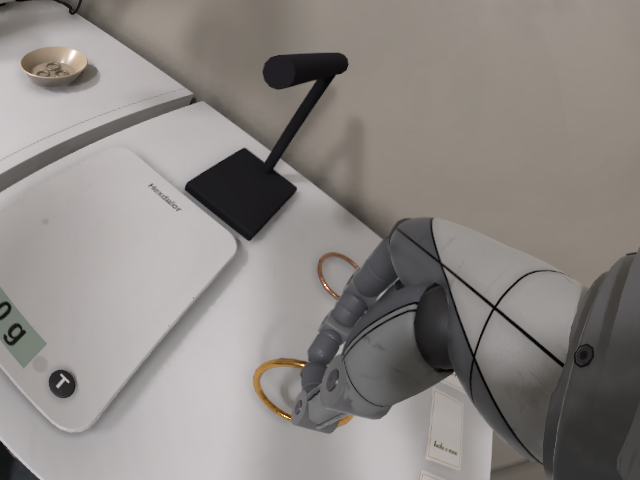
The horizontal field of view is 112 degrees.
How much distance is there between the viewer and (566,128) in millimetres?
313

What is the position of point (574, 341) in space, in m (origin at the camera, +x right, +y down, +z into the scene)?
(0.046, 0.018, 0.044)

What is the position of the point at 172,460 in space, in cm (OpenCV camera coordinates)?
(-9.7, 14.5, 16.5)

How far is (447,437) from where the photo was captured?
0.971ft

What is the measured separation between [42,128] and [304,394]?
365 mm

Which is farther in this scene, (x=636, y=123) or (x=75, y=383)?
(x=636, y=123)

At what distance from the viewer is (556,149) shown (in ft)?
1.090

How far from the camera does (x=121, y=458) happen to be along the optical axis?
14.7 centimetres

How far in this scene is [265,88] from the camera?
423 millimetres

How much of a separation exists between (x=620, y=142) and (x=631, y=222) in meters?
0.129

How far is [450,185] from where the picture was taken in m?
0.413

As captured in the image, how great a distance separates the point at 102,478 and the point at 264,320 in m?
0.186

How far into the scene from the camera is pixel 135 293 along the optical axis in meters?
0.207

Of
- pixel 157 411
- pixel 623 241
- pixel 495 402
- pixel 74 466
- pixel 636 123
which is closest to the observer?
pixel 495 402

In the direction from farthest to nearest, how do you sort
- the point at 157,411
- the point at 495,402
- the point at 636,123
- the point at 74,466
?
the point at 636,123
the point at 157,411
the point at 74,466
the point at 495,402

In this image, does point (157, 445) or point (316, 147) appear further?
point (316, 147)

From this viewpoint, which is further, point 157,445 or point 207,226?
point 207,226

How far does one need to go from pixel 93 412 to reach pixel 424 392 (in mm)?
318

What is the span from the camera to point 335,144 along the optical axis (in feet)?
1.435

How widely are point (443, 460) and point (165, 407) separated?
27.8cm

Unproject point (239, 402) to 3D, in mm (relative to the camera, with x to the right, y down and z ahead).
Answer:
(-60, 122, 219)

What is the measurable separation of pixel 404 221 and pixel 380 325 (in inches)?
2.30

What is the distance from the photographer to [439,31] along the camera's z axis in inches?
12.32
